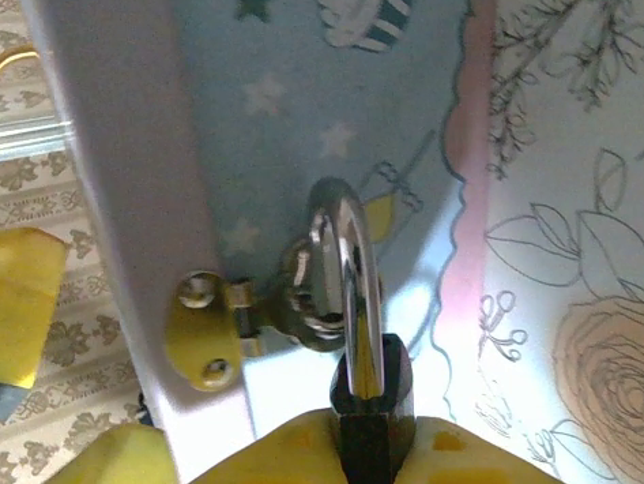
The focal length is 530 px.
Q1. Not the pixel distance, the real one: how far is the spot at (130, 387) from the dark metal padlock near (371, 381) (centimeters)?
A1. About 83.9 centimeters.

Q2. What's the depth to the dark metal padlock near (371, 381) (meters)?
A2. Somewhere near 0.080 meters.

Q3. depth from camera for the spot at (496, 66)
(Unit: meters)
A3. Depth: 0.097 meters.

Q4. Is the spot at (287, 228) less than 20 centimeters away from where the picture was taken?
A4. Yes

